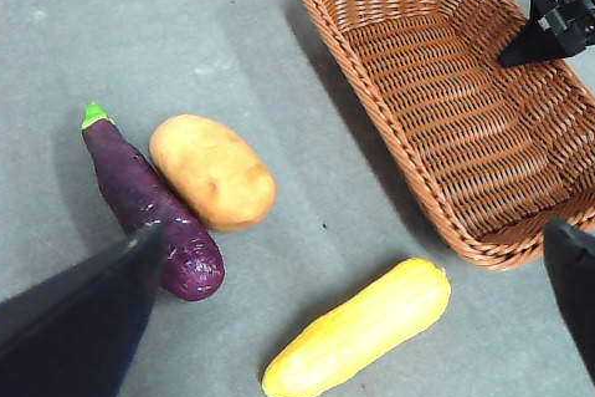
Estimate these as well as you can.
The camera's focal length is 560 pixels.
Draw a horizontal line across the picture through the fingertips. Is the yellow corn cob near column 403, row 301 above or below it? below
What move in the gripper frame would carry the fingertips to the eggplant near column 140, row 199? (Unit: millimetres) left: 137 mm, down: 98 mm, forward: 205 mm
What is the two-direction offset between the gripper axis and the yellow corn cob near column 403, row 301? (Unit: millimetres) right: 29 mm, down: 155 mm
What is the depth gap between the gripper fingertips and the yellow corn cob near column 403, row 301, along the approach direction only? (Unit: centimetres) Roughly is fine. 18 cm
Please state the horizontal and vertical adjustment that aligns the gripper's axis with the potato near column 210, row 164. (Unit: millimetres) left: 94 mm, down: 79 mm
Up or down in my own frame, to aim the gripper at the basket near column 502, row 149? down
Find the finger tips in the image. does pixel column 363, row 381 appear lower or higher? lower
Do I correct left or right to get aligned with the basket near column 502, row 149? right
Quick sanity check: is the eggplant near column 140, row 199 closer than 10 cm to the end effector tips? no
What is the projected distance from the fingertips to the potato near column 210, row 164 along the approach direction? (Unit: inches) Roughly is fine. 9 in
